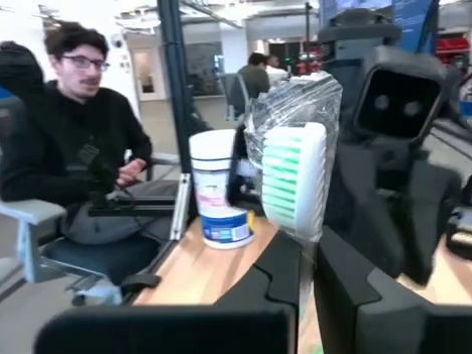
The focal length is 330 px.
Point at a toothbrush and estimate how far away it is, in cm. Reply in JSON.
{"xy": [295, 144], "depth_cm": 8.5}
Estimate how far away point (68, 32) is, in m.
1.005
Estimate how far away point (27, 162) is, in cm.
112.2
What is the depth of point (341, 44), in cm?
25.4
